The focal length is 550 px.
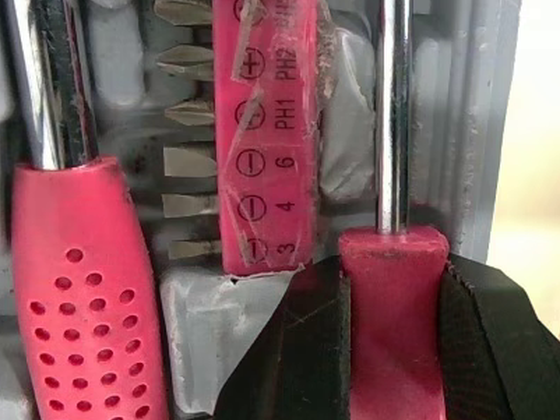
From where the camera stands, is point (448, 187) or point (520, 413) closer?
point (520, 413)

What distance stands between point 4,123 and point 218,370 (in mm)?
55

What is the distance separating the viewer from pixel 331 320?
0.247 ft

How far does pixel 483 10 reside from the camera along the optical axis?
9.1cm

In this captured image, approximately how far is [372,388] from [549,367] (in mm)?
36

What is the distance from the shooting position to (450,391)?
0.08 meters

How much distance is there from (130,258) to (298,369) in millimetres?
41

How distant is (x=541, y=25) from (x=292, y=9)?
0.06 m

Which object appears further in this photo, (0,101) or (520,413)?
(0,101)

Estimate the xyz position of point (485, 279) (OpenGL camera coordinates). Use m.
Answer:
(0.031, -0.011, -0.080)

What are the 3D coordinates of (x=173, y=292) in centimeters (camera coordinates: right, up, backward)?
(-1.9, -1.5, -10.0)

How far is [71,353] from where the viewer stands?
0.10 metres

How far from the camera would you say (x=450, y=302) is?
0.08 metres

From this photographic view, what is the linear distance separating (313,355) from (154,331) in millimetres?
43

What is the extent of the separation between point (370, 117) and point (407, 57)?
0.01m

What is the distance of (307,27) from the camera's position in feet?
0.29

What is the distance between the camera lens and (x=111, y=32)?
0.289 feet

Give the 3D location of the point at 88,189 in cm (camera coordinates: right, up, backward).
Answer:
(-2.9, 0.3, -9.0)

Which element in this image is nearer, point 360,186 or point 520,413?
point 520,413

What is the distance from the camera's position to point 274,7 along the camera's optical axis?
0.09 m

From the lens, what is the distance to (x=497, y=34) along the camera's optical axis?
9.1 cm
